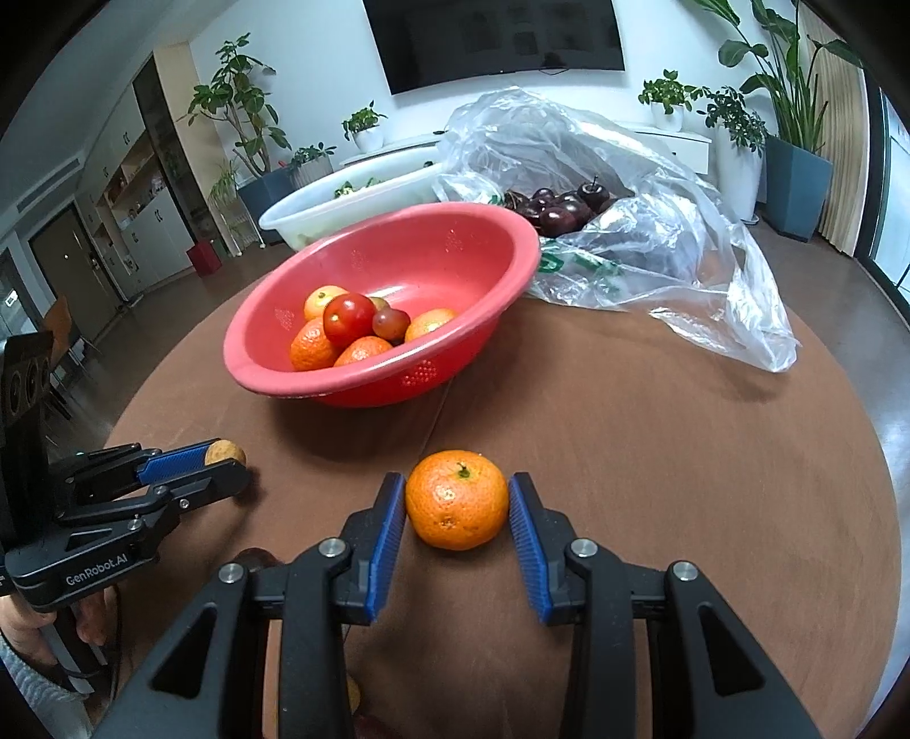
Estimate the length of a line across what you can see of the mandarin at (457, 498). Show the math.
Actual span: about 3.6 cm
Endpoints: (457, 449), (457, 551)
Apparent span = 551 - 449 = 102 px
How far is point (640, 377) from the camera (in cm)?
16.8
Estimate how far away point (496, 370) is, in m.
0.193
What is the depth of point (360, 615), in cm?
6.3
